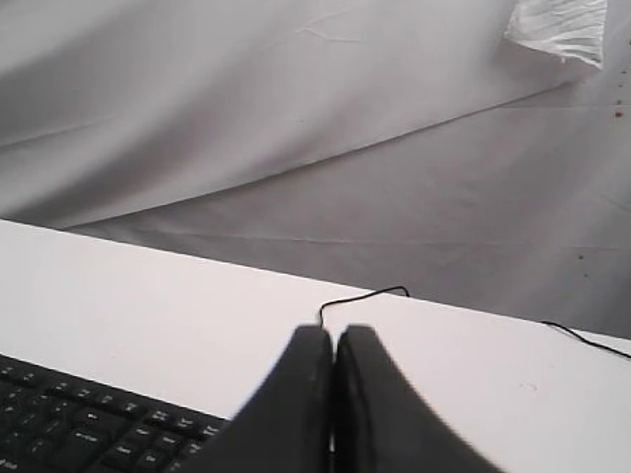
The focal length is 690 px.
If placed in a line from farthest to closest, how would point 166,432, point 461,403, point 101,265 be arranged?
1. point 101,265
2. point 461,403
3. point 166,432

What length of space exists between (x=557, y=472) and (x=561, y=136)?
32.55 inches

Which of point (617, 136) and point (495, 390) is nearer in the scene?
point (495, 390)

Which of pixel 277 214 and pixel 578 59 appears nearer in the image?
pixel 578 59

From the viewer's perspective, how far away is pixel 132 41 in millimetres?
1296

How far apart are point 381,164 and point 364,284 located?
249mm

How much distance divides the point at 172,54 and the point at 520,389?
95.4 centimetres

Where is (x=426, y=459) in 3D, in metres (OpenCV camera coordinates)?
(0.012, 0.023, 0.074)

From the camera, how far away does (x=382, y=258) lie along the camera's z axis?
1350mm

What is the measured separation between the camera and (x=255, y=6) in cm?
122.8

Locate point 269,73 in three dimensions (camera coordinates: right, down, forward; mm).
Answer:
(-85, -300, 1269)

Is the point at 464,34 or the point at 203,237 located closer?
the point at 464,34

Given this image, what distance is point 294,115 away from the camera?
1.287m

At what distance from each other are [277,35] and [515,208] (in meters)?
0.532

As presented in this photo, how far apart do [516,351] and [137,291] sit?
37.3cm

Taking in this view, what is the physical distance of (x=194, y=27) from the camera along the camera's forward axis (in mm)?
1263

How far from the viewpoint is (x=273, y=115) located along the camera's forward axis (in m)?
1.296

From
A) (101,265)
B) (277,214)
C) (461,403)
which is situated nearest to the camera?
(461,403)

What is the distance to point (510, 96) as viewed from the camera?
3.897 ft

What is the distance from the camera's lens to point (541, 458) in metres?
0.502

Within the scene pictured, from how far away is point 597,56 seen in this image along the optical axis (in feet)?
3.596

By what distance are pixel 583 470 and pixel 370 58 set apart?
87.5 centimetres

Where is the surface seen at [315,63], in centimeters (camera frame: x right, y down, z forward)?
(0.0, -31.3, 124.4)
